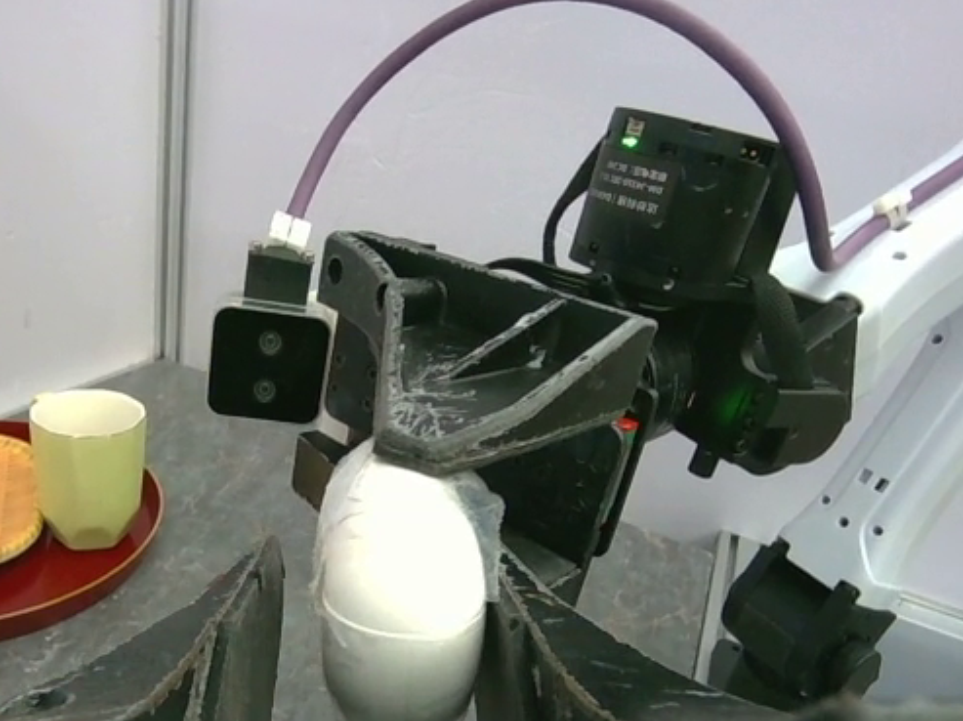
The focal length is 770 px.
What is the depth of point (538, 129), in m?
0.743
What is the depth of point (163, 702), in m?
0.076
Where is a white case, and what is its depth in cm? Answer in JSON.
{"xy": [403, 555], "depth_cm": 11.7}
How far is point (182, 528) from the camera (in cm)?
66.9
